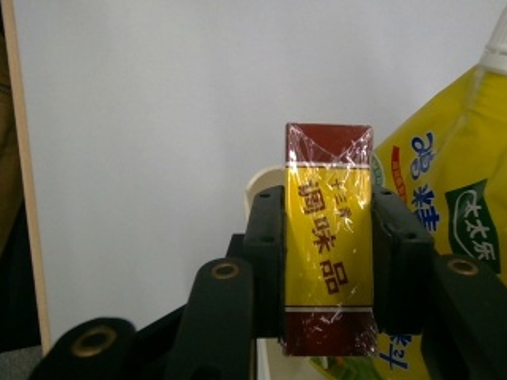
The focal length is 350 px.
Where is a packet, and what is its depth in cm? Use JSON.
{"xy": [331, 328], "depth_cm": 8.9}
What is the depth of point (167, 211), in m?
0.270
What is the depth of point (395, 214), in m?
0.085
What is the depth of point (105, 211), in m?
0.263
